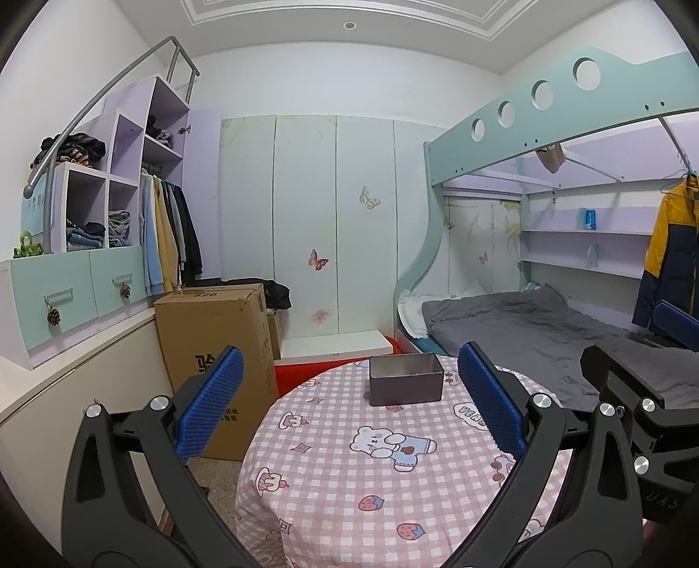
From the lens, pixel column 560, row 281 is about 5.1 feet away.
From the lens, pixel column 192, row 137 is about 4.4 feet away.
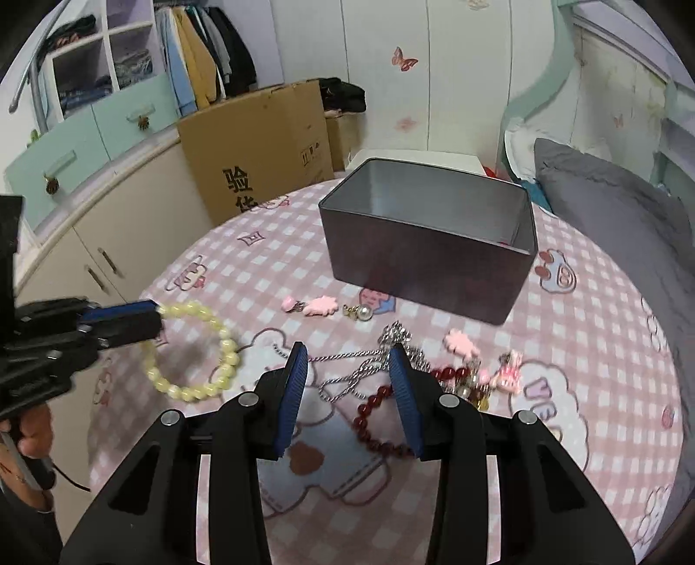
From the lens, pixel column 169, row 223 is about 2.6 feet away.
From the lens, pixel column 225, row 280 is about 0.8 feet away.
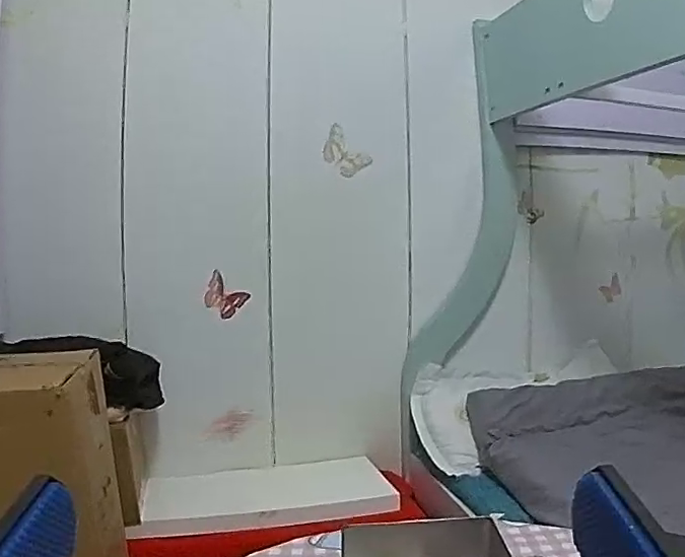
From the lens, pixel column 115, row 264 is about 5.2 feet away.
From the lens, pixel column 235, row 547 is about 4.4 feet away.
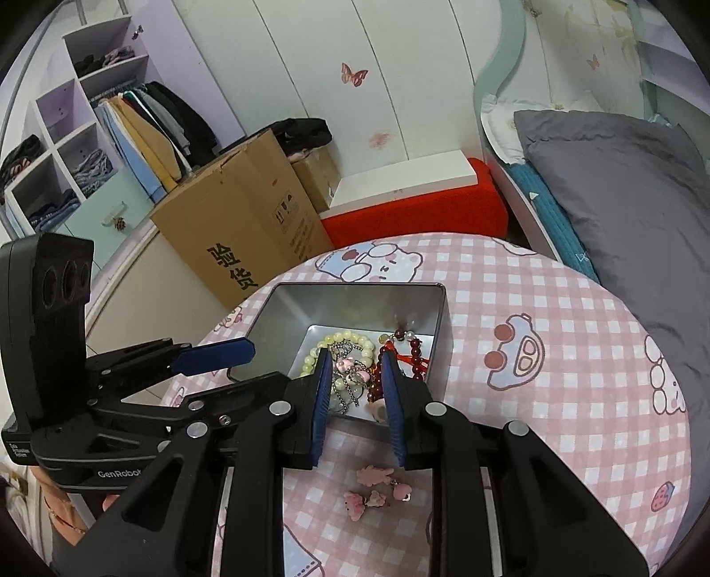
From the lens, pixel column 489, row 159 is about 3.4 feet away.
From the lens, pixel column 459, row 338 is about 0.7 feet away.
